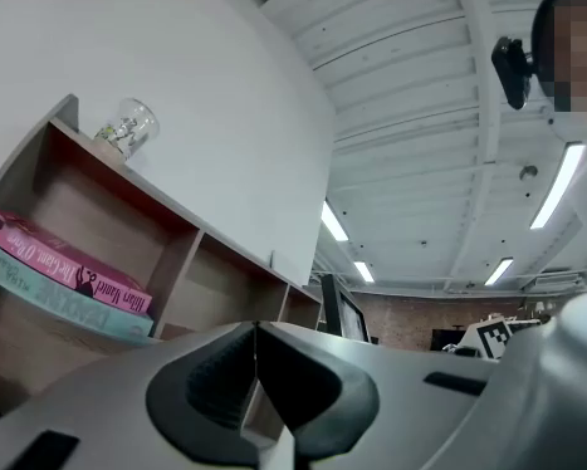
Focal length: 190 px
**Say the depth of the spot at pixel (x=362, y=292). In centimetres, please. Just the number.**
554.3

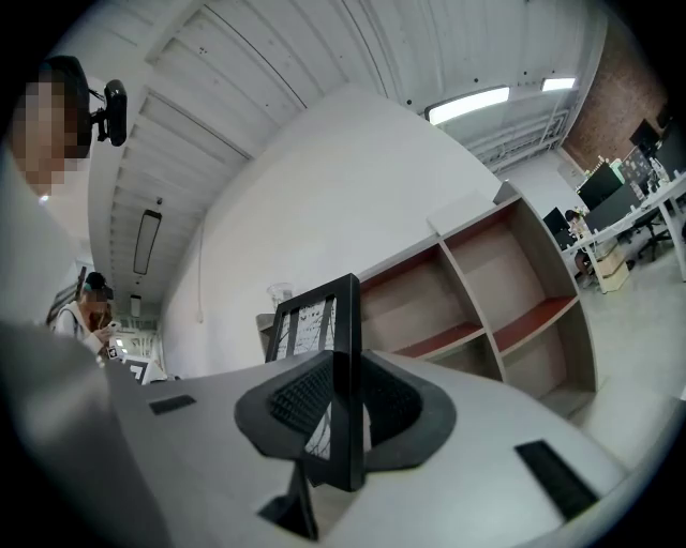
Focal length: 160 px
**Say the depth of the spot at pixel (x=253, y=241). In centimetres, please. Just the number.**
84.9

